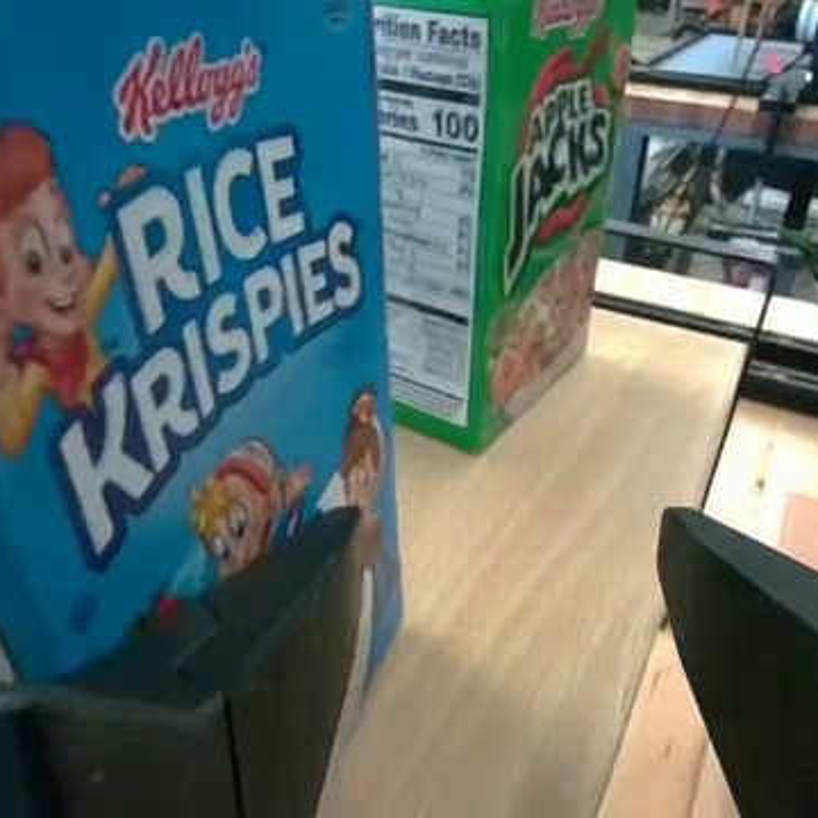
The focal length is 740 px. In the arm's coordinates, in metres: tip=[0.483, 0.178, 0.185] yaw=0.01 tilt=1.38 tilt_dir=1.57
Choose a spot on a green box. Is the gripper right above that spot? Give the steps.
Green box: at (507, 205)
Going straight down, the gripper lands at: (505, 728)
Gap right in the picture ≈ 0.002 m
Gap up in the picture ≈ 0.081 m
Picture right, in the arm's axes = (cos(yaw), sin(yaw)) = (cos(0.01), sin(0.01)) = (1.000, 0.010)
Picture up, in the arm's axes = (-sin(yaw), cos(yaw)) = (-0.010, 1.000)
Move = gap right × picture right + gap up × picture up = 0.002 × (1.000, 0.010) + 0.081 × (-0.010, 1.000) = (0.001, 0.081) m
New position = tip + move = (0.483, 0.178) + (0.001, 0.081) = (0.484, 0.259) m
Length of the move = √(0.001² + 0.081²) = 0.081 m
Lined up (within 0.02 m)? 0.081 ≥ 0.02, so no
